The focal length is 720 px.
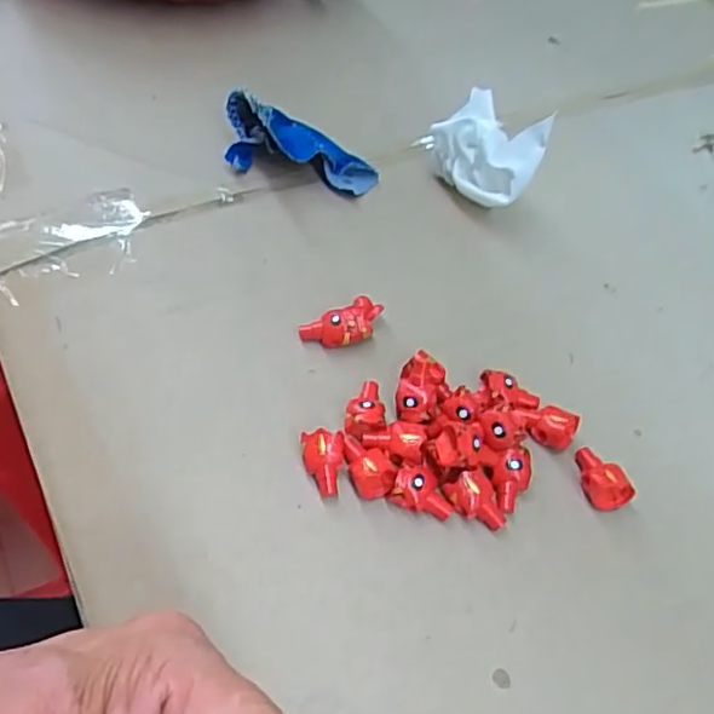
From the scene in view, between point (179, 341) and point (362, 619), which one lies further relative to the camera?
point (179, 341)

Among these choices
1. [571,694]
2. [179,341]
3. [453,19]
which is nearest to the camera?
[571,694]

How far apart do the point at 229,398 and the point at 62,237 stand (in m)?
0.125

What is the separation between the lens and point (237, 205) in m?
0.371

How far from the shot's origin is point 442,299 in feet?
1.127

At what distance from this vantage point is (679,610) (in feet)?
0.880

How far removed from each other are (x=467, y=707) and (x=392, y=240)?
0.720 ft

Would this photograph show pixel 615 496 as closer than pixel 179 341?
Yes

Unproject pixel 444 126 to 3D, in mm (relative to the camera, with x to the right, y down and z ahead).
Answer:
(45, -117, 364)

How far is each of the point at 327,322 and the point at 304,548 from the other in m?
0.100

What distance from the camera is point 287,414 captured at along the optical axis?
0.986 feet

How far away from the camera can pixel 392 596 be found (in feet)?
0.853

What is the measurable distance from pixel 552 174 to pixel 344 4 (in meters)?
0.238

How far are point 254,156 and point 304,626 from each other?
245mm

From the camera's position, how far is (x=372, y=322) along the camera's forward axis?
12.74 inches

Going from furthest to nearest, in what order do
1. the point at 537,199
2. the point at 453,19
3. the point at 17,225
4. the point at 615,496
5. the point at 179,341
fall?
the point at 453,19 → the point at 537,199 → the point at 17,225 → the point at 179,341 → the point at 615,496

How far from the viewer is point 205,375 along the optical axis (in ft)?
1.014

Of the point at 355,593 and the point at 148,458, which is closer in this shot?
the point at 355,593

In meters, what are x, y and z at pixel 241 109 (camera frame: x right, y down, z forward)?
(-0.061, -0.130, 0.376)

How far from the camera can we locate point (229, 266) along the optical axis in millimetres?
346

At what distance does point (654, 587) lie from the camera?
0.273m

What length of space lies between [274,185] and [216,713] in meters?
0.278

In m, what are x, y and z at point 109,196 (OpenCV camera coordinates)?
(-0.125, -0.081, 0.362)
